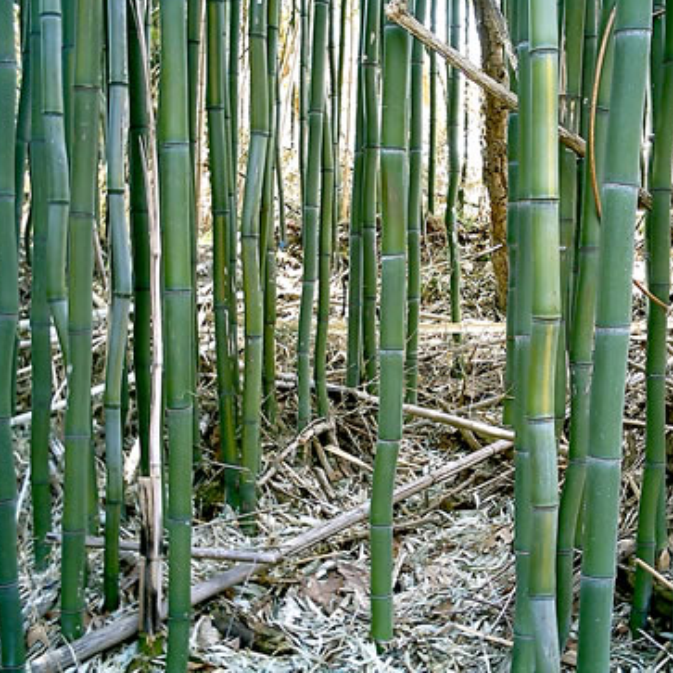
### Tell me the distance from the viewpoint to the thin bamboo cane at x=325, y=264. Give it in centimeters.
Around 453.6 centimeters.

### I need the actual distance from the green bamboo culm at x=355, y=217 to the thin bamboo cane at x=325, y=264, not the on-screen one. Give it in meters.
Around 0.178 meters.

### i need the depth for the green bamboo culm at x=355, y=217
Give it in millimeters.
Around 4533 millimeters.

